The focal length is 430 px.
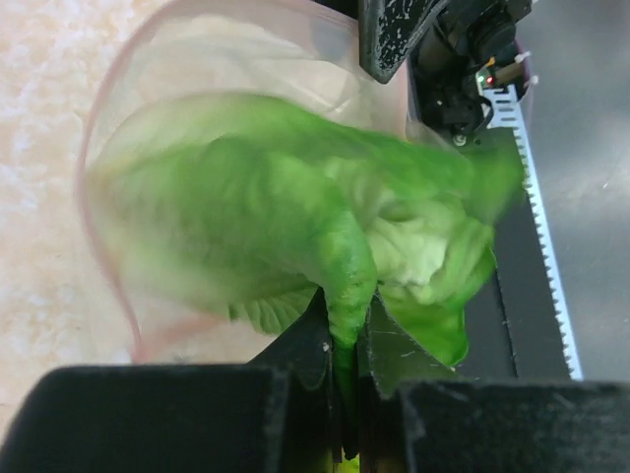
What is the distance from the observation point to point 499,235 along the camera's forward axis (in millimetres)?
406

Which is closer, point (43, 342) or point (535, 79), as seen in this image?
point (43, 342)

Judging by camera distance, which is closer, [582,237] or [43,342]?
[43,342]

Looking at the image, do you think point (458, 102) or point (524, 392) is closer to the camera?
point (524, 392)

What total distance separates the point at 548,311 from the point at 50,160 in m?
0.48

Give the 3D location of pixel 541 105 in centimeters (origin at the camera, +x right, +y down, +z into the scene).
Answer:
(25.1, -14.4, 44.8)

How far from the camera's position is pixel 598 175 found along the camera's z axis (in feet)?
1.42

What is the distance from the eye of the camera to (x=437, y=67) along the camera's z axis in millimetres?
401

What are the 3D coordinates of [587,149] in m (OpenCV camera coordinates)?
(0.298, -0.096, 0.440)

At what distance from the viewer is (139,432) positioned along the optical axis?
0.104 feet

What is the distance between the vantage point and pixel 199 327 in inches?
14.59

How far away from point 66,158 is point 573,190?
19.52 inches

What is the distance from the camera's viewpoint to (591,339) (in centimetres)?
39.0

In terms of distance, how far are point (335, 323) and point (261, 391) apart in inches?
2.66

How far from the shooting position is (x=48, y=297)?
368 mm

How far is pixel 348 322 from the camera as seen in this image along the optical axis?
99mm

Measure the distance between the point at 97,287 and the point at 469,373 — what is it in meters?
0.33

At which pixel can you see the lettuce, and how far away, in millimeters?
[300,207], 107 millimeters
